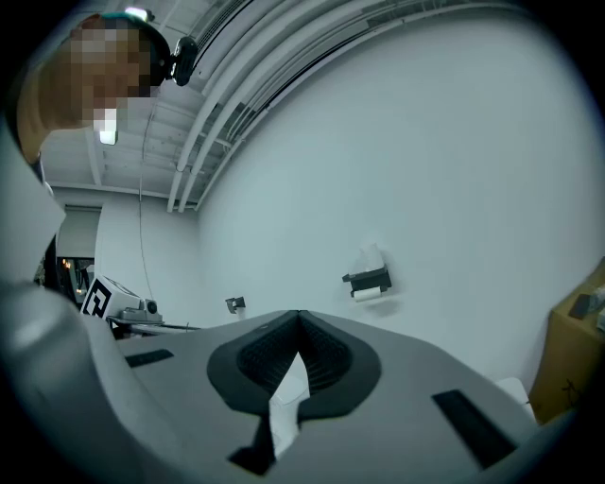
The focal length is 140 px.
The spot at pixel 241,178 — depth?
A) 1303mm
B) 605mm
A) 1303mm
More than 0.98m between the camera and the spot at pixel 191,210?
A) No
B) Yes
B) Yes
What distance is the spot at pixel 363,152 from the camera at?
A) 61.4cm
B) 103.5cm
A) 61.4cm
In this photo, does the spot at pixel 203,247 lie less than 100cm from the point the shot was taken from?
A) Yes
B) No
B) No
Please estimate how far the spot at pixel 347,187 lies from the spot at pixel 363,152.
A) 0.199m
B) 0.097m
A) 0.199m
